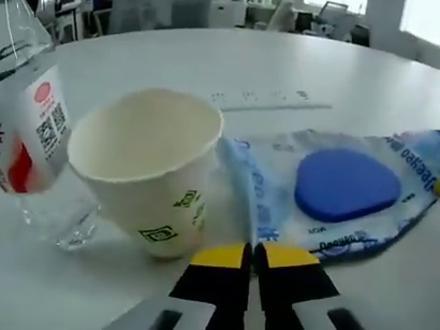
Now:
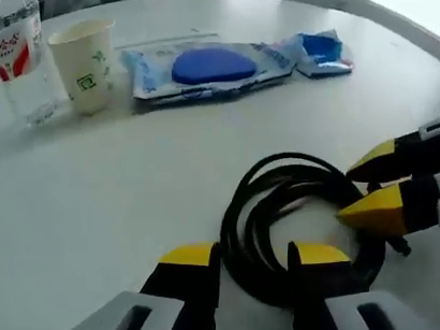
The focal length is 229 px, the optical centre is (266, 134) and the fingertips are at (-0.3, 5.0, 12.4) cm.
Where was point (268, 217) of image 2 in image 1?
out of view
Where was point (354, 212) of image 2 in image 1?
out of view
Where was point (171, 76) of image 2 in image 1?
[294, 200]
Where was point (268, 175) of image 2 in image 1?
out of view
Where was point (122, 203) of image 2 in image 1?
out of view
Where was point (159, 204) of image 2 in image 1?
out of view
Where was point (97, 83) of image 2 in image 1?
[179, 233]
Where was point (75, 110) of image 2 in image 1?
[139, 244]
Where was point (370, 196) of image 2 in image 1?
out of view
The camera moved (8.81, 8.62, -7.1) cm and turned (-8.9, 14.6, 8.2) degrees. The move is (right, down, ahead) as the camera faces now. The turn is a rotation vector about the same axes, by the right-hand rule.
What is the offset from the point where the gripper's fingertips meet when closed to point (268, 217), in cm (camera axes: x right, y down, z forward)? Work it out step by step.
In image 1: out of view, so can't triangulate
Depth by eye: about 13.8 cm
Right of the camera: about 0.1 cm
Down from the camera: about 5.2 cm
Offset = (right, down, depth) - fingertips = (0.1, 5.2, 13.8) - (-0.3, 5.0, 12.4) = (0.4, 0.2, 1.4) cm
Between the fingers? maybe
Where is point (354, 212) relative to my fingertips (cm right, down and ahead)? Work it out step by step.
In image 1: out of view, so can't triangulate
Depth by eye: about 13.5 cm
Right of the camera: about 5.7 cm
Down from the camera: about 5.1 cm
Offset = (right, down, depth) - fingertips = (5.7, 5.1, 13.5) - (-0.3, 5.0, 12.4) = (6.0, 0.1, 1.1) cm
Between the fingers? no
